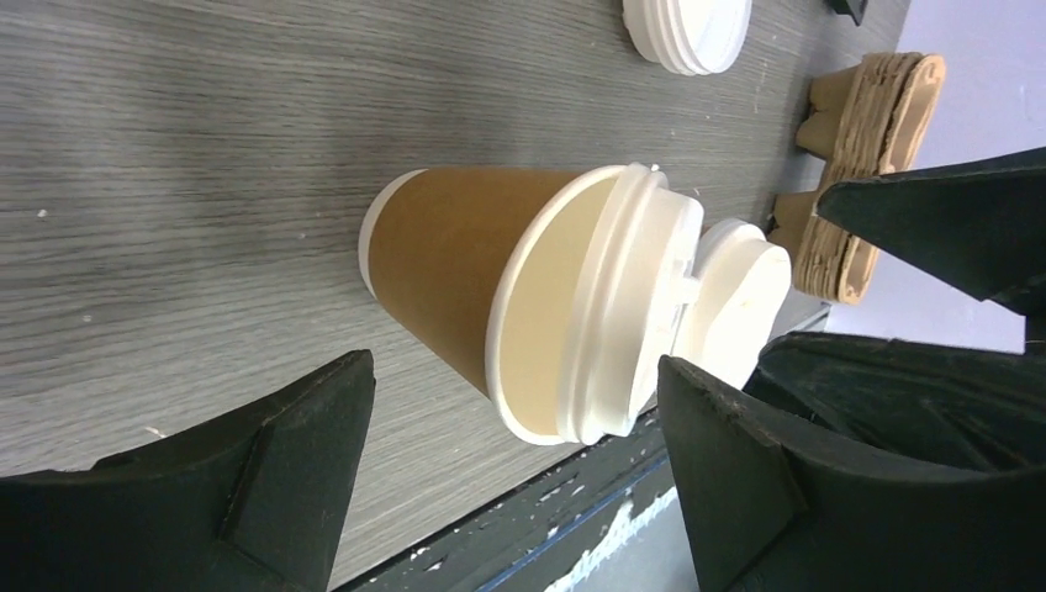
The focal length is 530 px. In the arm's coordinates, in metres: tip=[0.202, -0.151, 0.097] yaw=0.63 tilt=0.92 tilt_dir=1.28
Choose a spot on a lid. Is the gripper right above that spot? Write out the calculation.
Lid: at (743, 271)
Spot straight below the gripper: (514, 363)
Offset right in the picture ≈ 0.110 m
Offset up in the picture ≈ 0.005 m
Picture right, in the arm's axes = (cos(yaw), sin(yaw)) = (cos(0.63), sin(0.63)) = (0.808, 0.589)
Picture up, in the arm's axes = (-sin(yaw), cos(yaw)) = (-0.589, 0.808)
Move = offset right · picture right + offset up · picture up = 0.110 · (0.808, 0.589) + 0.005 · (-0.589, 0.808) = (0.086, 0.069) m
Target = tip + move = (0.202, -0.151) + (0.086, 0.069) = (0.288, -0.082) m
Distance to move = √(0.086² + 0.069²) = 0.110 m
Lined up (within 0.02 m)? 0.110 ≥ 0.02, so no
